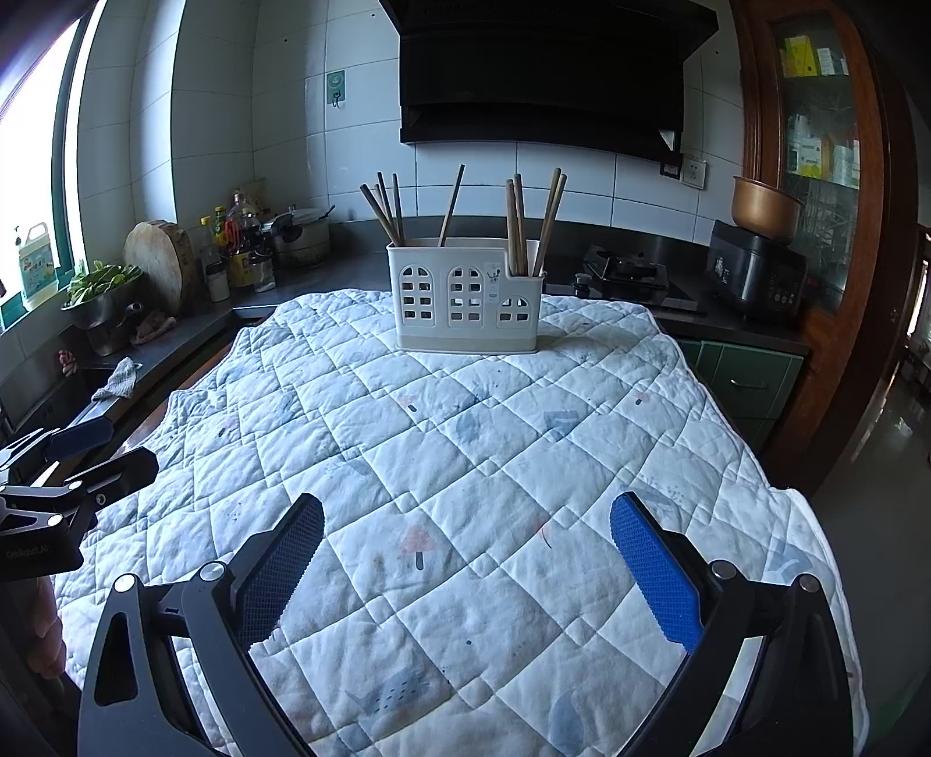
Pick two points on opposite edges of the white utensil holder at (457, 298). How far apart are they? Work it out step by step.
True size ≈ 18.7 cm
Edge pixels: (393, 295), (540, 295)
Size in the image = 540 − 393 = 147 px
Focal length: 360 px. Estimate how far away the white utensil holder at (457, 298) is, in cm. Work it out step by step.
Depth = focal length × true size ÷ size in the image = 360 × 18.7 ÷ 147 = 45.8 cm
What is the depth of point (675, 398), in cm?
38.2
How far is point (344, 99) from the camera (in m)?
0.855
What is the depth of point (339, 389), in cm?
40.0
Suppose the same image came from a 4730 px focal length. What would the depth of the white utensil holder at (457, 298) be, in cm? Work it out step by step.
Depth = focal length × true size ÷ size in the image = 4730 × 18.7 ÷ 147 = 601.7 cm
